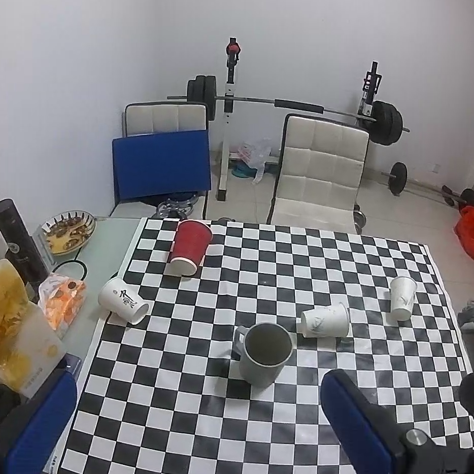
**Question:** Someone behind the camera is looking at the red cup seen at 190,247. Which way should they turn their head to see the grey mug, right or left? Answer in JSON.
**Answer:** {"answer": "right"}

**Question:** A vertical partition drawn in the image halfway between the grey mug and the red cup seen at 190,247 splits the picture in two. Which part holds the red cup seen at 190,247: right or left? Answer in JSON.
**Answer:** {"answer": "left"}

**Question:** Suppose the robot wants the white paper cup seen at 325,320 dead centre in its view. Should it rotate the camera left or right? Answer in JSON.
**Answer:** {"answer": "right"}

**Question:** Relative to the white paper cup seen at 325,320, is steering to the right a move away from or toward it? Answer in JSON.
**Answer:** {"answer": "toward"}

